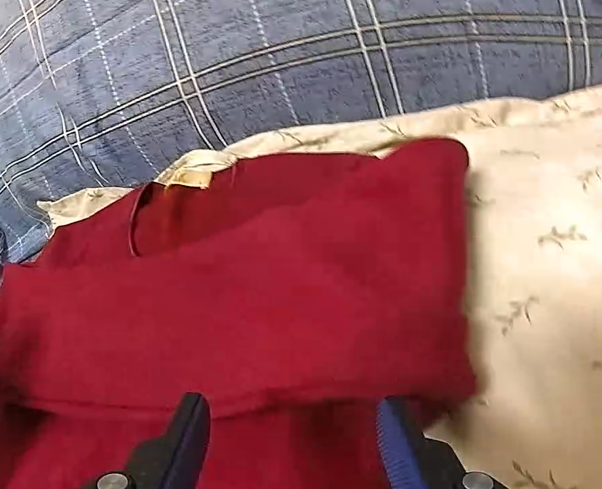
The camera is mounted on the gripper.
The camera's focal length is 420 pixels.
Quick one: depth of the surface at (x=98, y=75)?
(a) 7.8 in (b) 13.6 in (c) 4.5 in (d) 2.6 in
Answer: (b)
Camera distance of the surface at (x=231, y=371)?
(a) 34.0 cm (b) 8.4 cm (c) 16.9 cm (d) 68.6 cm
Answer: (c)
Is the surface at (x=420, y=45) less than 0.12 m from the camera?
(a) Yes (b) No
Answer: (b)
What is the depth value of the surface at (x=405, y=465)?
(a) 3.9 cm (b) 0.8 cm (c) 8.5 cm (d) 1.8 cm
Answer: (c)
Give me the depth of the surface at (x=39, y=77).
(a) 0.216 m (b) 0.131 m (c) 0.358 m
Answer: (c)
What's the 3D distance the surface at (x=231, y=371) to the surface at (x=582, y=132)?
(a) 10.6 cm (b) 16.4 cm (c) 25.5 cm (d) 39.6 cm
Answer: (c)
